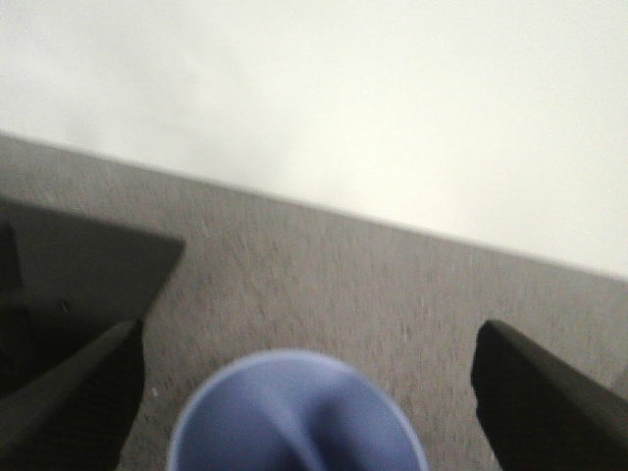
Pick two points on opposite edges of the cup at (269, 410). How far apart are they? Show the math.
Physical size ≈ 8.3 cm
Opposite edges: (183, 410), (400, 410)
Apparent size = 400 − 183 = 217 px
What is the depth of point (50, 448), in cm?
7.4
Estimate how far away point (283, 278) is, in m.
0.39
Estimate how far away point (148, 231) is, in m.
0.40
